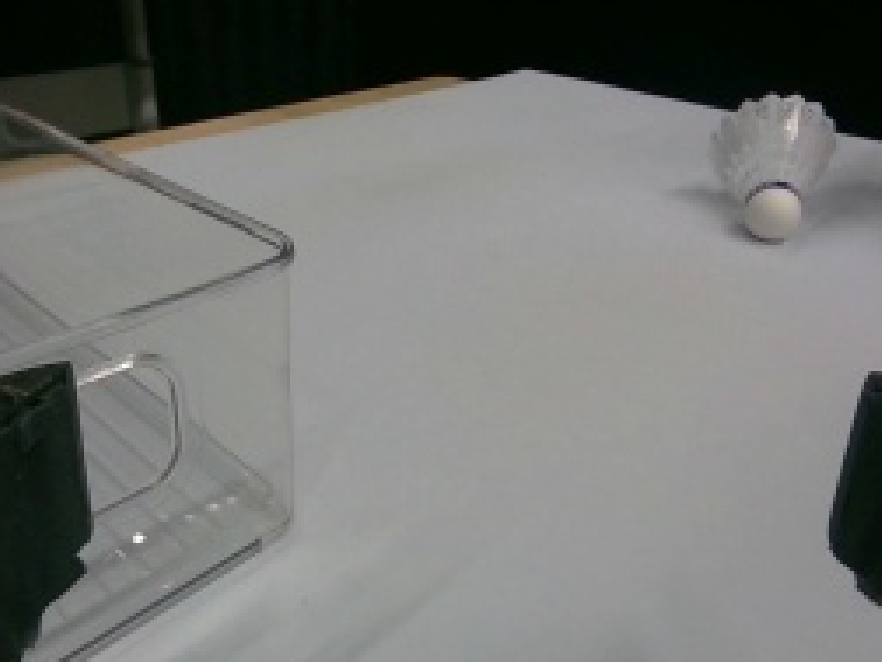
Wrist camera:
For a two-finger grasp, how wide is the shuttlecock? Give it in meters. A rough figure will do.
Answer: 0.06 m.
What's the camera depth reading for the shuttlecock? Give it in meters. A rough figure will do.
Answer: 0.39 m.
